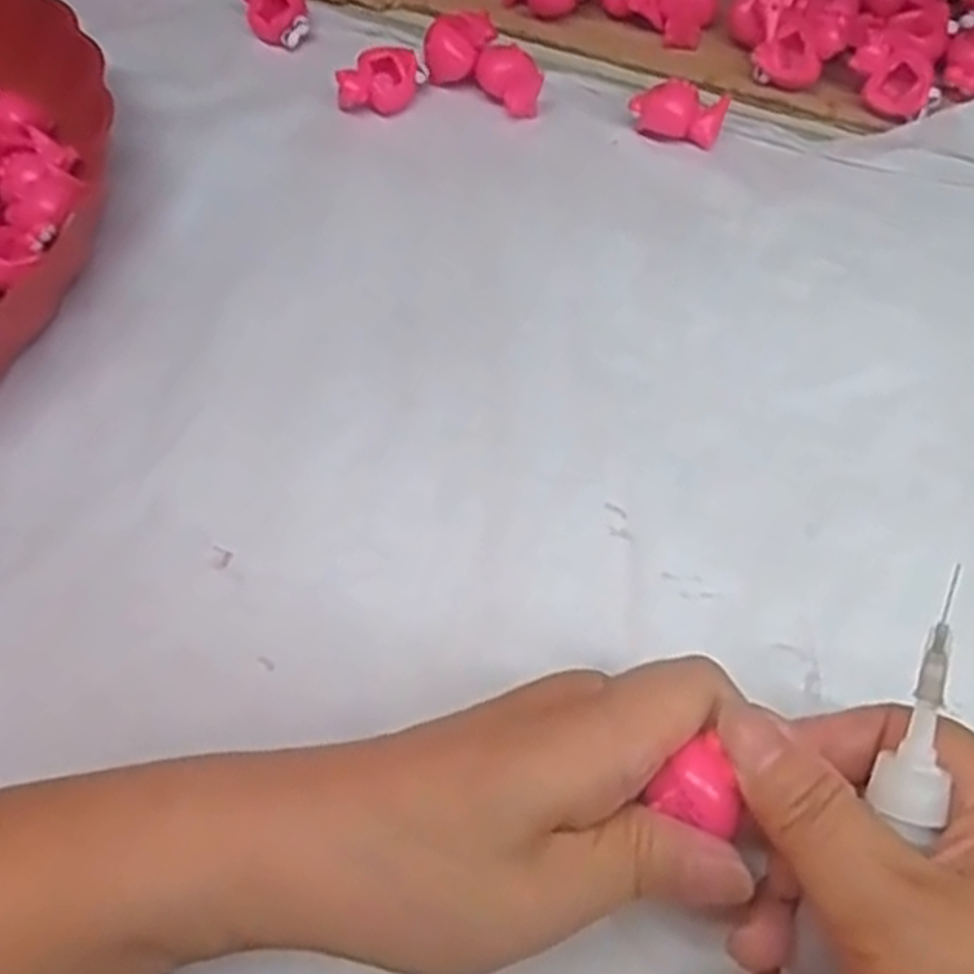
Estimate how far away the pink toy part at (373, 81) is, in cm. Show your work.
Opposite edges: (335, 80), (423, 80)
Physical size ≈ 3.6 cm
Size in pixels = 423 - 335 = 88 px
Focal length ≈ 1010 px
Distance from the camera = focal length * physical size / size in pixels = 1010 * 3.6 / 88 = 41.3 cm
